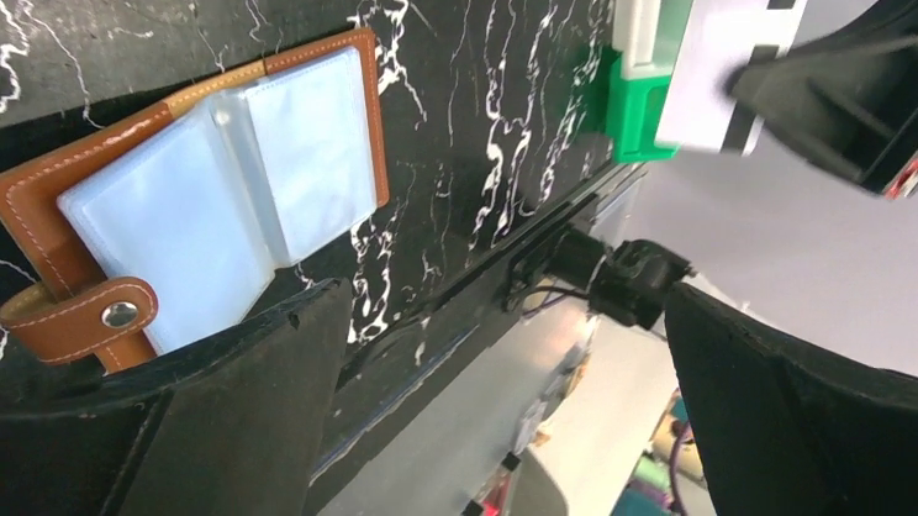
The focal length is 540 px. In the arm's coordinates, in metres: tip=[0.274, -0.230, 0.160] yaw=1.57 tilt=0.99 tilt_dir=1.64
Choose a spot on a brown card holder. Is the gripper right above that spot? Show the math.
Brown card holder: at (82, 312)
Spot straight below the gripper: (213, 128)
Offset right in the picture: about -0.071 m
Offset up in the picture: about -0.016 m
Picture right, in the arm's axes = (cos(yaw), sin(yaw)) = (cos(1.57), sin(1.57)) = (0.001, 1.000)
Picture up, in the arm's axes = (-sin(yaw), cos(yaw)) = (-1.000, 0.001)
Move = offset right * picture right + offset up * picture up = -0.071 * (0.001, 1.000) + (-0.016) * (-1.000, 0.001) = (0.016, -0.071) m
Target = tip + move = (0.274, -0.230) + (0.016, -0.071) = (0.290, -0.301) m
Length of the move = sqrt(0.016^2 + (-0.071)^2) = 0.073 m
Lined up (within 0.02 m)? 0.073 >= 0.02, so no
